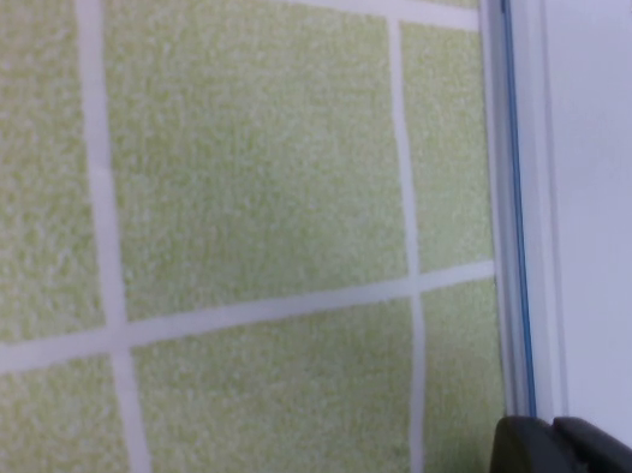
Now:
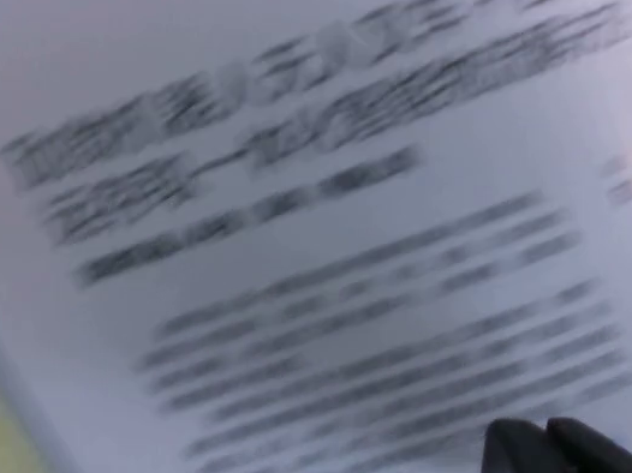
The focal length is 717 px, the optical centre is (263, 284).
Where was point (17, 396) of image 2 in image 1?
[518, 93]
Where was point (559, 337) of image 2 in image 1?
out of view
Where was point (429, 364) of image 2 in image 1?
out of view
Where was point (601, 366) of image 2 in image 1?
out of view
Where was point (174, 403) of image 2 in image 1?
out of view
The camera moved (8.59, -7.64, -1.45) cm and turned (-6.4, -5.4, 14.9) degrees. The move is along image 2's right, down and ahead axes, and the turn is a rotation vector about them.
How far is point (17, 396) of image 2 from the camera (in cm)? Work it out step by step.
In image 1: (518, 93)
Lens distortion: small
With the camera's turn undone = (518, 93) rotated by (6.4, 5.4, -14.9) degrees = (535, -78)
Parallax in x = 535 - 17 = 518 px
Pixels from centre = 535 - 263 = 272 px
Depth = (focal length × move right - pixels from centre × move ahead) / parallax = (717 × 8.59 - 272 × (-1.45)) / 518 = (6159.03 - (-394.4)) / 518 = 6553.43 / 518 = 12.7 cm
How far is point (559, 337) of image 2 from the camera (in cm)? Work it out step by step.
In image 1: out of view, so can't triangulate
Depth ≈ 12.9 cm
